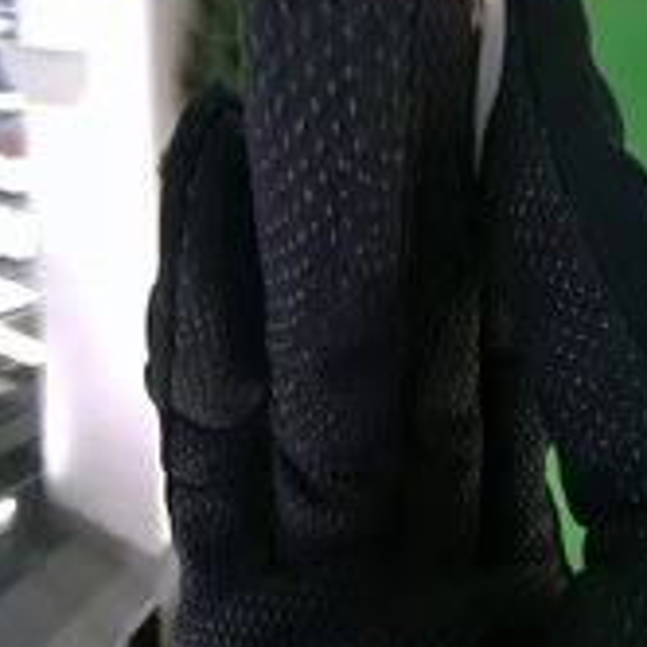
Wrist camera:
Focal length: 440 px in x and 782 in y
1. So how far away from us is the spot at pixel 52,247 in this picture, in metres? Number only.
3.14
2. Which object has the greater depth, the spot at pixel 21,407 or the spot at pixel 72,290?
spot at pixel 21,407
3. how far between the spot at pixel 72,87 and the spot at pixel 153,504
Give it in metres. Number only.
1.55
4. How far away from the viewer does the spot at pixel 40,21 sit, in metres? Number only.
2.74
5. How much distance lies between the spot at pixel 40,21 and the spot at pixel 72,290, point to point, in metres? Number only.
0.96
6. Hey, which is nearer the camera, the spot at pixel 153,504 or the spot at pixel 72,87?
spot at pixel 72,87
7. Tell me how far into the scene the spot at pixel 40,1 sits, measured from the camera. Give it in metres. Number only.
2.72
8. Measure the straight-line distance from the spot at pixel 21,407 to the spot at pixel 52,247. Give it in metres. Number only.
1.45
